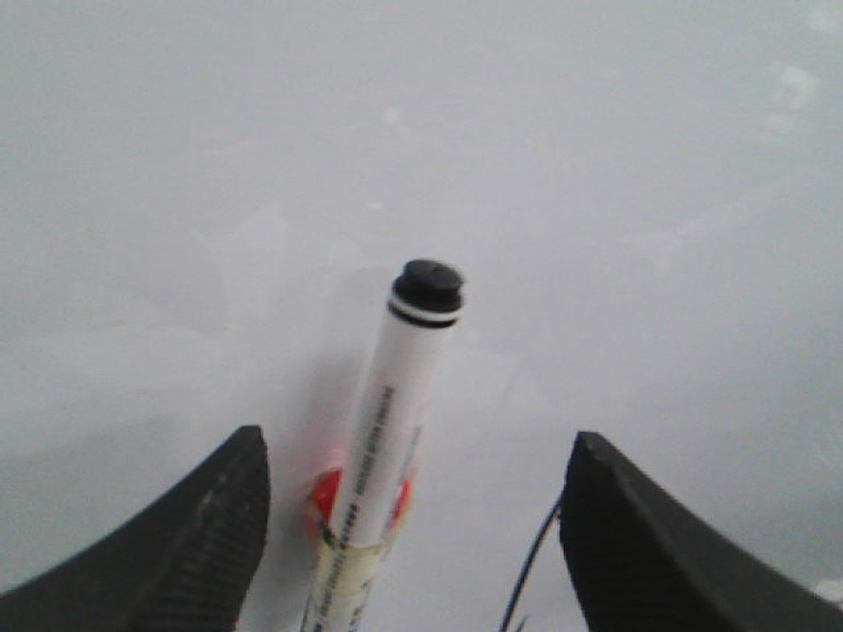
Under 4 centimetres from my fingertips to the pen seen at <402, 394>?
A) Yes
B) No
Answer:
A) Yes
